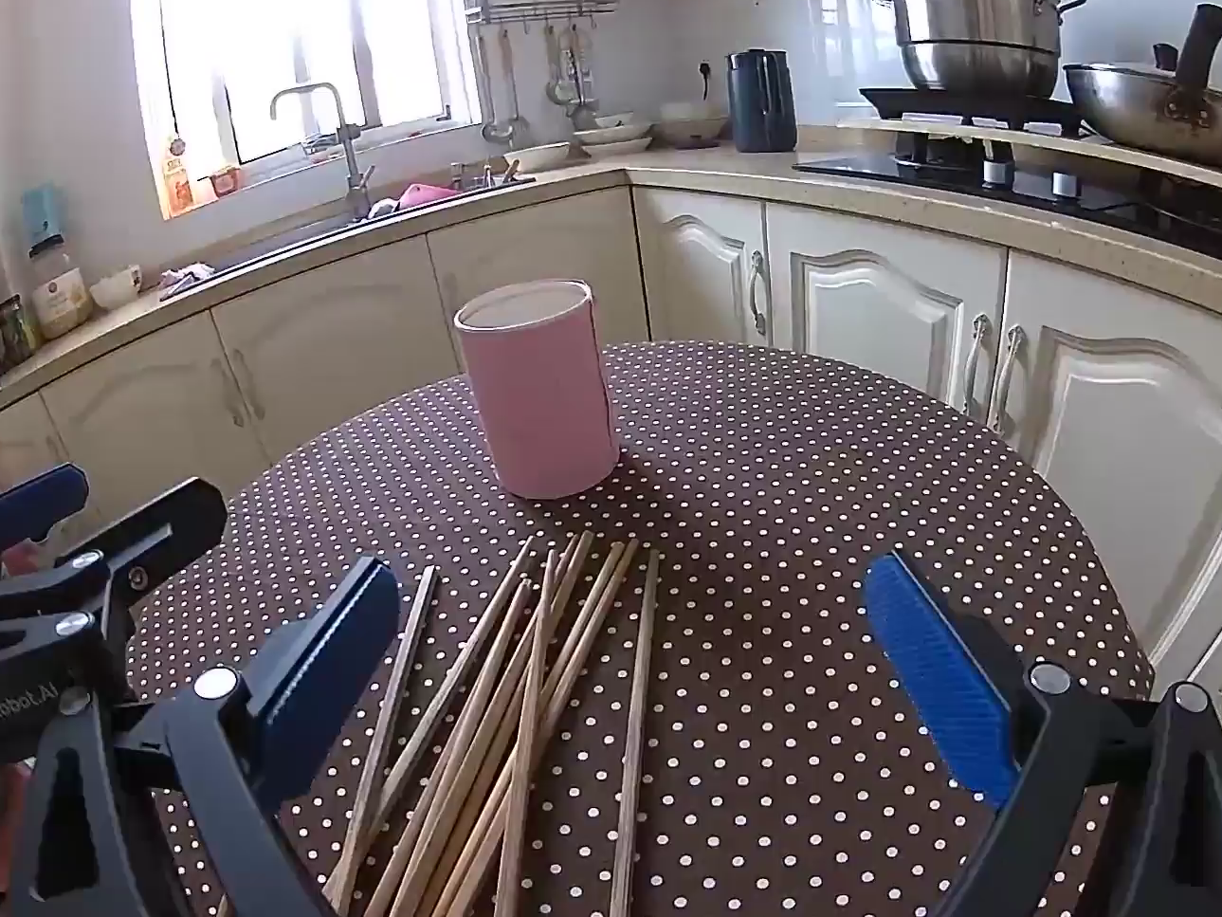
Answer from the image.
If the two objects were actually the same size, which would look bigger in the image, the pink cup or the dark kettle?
The pink cup
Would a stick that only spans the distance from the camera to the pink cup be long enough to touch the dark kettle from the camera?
No
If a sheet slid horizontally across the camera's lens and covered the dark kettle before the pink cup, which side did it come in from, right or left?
Right
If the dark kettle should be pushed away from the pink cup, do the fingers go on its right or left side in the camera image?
Left
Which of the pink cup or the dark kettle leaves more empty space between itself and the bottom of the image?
The dark kettle
